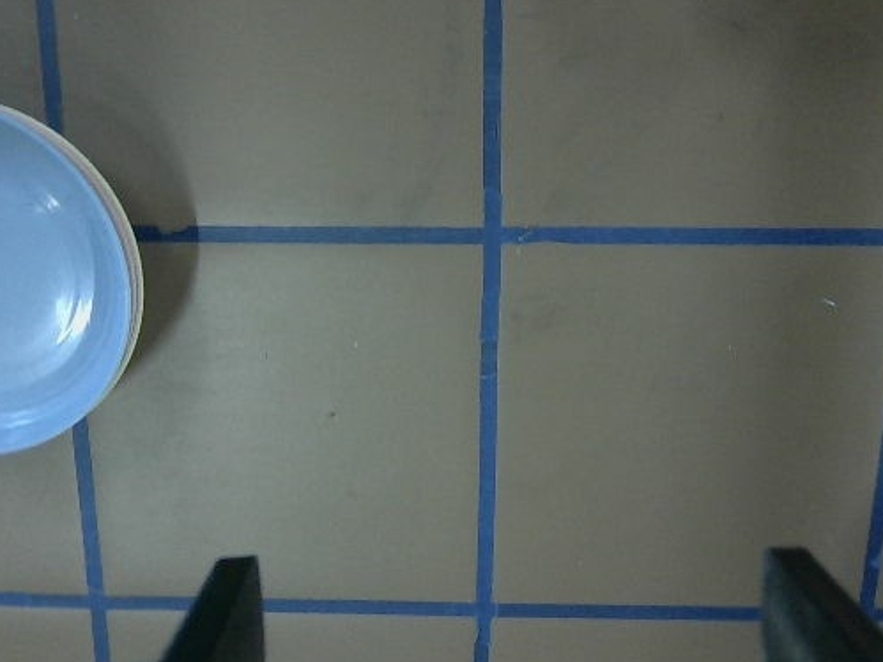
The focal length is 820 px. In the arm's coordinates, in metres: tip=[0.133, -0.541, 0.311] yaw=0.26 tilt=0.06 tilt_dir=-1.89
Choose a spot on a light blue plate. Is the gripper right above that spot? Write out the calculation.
Light blue plate: at (4, 273)
Spot straight below the gripper: (486, 296)
Offset right in the image ≈ -0.277 m
Offset up in the image ≈ 0.018 m
Image right, in the arm's axes = (cos(yaw), sin(yaw)) = (cos(0.26), sin(0.26)) = (0.966, 0.257)
Image up, in the arm's axes = (-sin(yaw), cos(yaw)) = (-0.257, 0.966)
Move = offset right × image right + offset up × image up = -0.277 × (0.966, 0.257) + 0.018 × (-0.257, 0.966) = (-0.272, -0.054) m
New position = tip + move = (0.133, -0.541) + (-0.272, -0.054) = (-0.139, -0.595) m
Length of the move = √((-0.272)² + (-0.054)²) = 0.277 m
Lined up (within 0.02 m)? 0.277 ≥ 0.02, so no
